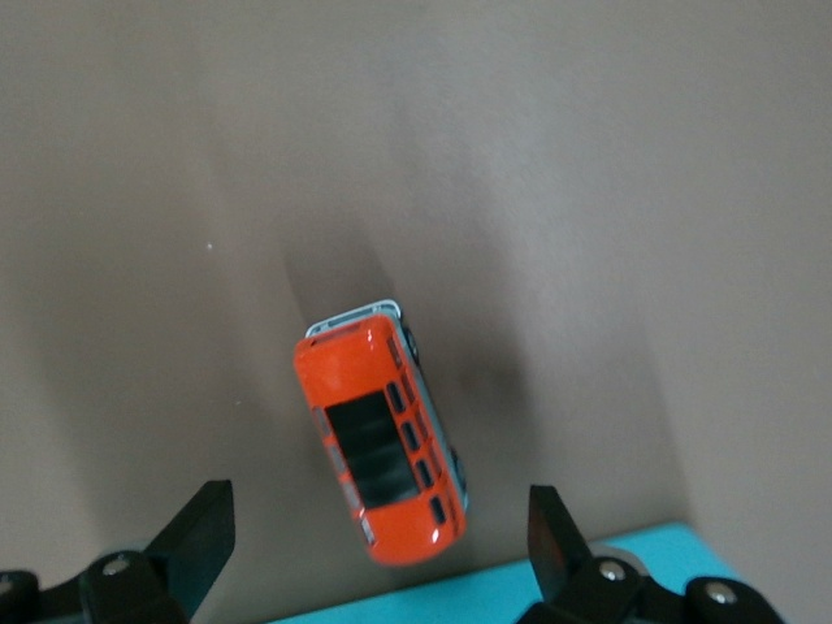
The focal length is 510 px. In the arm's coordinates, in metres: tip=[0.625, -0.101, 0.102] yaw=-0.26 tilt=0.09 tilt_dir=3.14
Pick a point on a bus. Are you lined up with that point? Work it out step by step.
Bus: at (384, 442)
Where the gripper would land: (402, 440)
Offset right in the image ≈ -0.008 m
Offset up in the image ≈ -0.002 m
Image right, in the arm's axes = (cos(yaw), sin(yaw)) = (cos(-0.26), sin(-0.26)) = (0.966, -0.257)
Image up, in the arm's axes = (-sin(yaw), cos(yaw)) = (0.257, 0.966)
Move = offset right × image right + offset up × image up = -0.008 × (0.966, -0.257) + (-0.002) × (0.257, 0.966) = (-0.008, 0.000) m
New position = tip + move = (0.625, -0.101) + (-0.008, 0.000) = (0.617, -0.101) m
Length of the move = √((-0.008)² + 0.000²) = 0.008 m
Lined up (within 0.02 m)? 0.008 < 0.02, so yes
